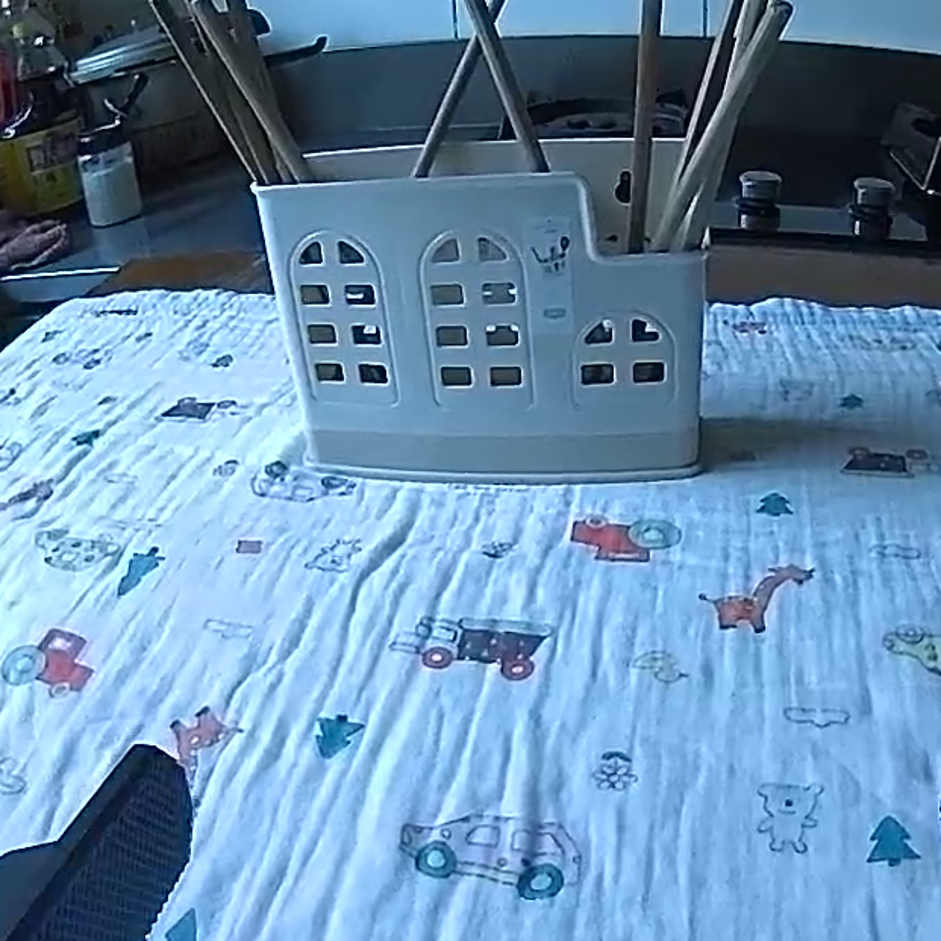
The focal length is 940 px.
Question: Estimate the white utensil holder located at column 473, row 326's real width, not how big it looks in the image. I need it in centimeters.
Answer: Something like 18.9 centimeters.

